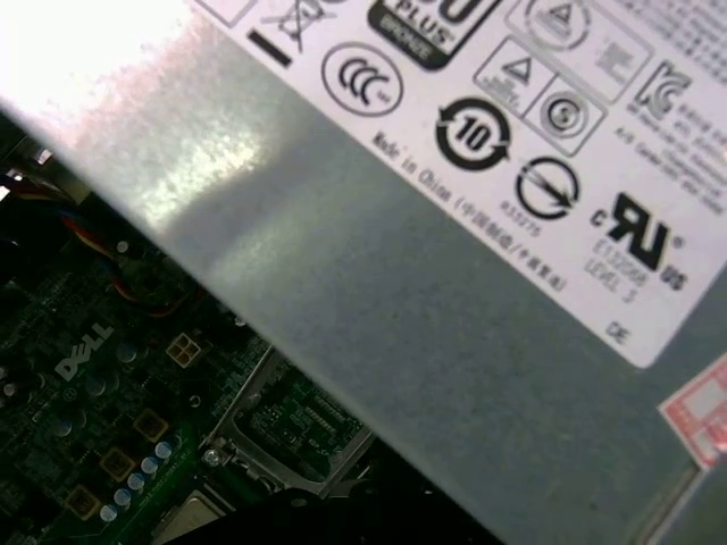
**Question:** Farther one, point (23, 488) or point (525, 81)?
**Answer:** Point (23, 488)

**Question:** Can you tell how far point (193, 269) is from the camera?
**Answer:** 1.5 in

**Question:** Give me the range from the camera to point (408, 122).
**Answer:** 1.6 in

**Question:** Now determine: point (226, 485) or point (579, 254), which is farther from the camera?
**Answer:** Point (226, 485)

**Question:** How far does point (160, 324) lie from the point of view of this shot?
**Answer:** 7.0 in

